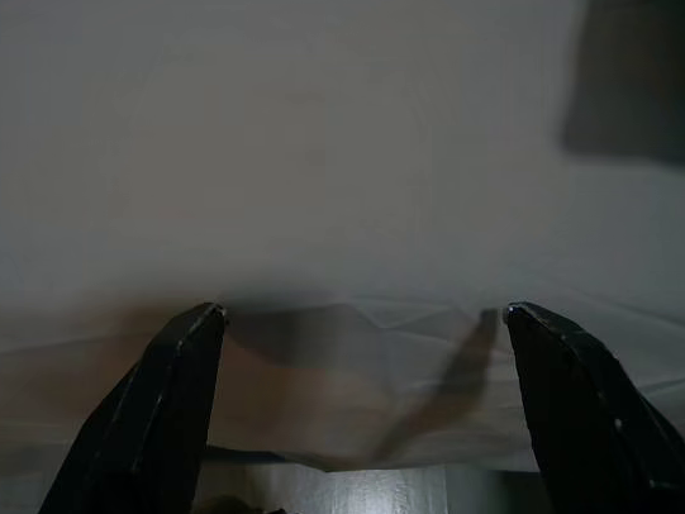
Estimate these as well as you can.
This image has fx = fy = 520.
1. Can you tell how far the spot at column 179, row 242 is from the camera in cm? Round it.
The image puts the spot at column 179, row 242 at a depth of 11 cm.
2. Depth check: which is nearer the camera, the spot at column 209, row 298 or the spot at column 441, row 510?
Between the spot at column 209, row 298 and the spot at column 441, row 510, the lens is nearest to the spot at column 209, row 298.
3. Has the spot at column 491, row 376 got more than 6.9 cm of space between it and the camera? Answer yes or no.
Yes.
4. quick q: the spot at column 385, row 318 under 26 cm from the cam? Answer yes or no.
Yes.
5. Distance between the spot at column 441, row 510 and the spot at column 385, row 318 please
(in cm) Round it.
The distance from the spot at column 441, row 510 to the spot at column 385, row 318 is 53 cm.
